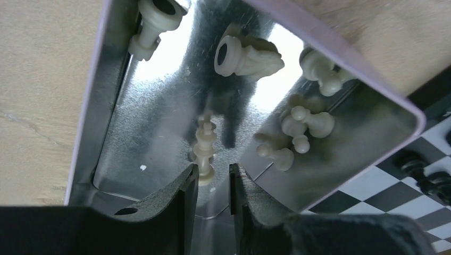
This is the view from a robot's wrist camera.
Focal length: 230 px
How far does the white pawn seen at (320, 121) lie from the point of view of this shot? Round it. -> 13 centimeters
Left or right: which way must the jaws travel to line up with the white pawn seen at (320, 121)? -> right
